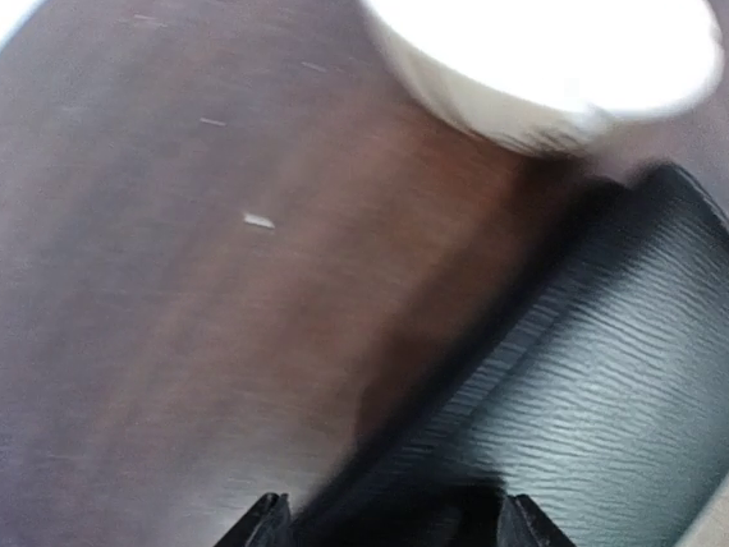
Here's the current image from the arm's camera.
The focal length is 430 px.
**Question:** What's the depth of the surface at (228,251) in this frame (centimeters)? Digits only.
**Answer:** 15.5

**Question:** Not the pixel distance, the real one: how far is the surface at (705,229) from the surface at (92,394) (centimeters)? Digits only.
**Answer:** 22.9

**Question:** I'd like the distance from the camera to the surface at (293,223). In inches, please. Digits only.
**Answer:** 6.1

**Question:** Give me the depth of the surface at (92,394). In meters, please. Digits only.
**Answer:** 0.147

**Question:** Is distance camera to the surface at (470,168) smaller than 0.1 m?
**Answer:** nope

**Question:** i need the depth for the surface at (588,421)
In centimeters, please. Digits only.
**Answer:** 9.8

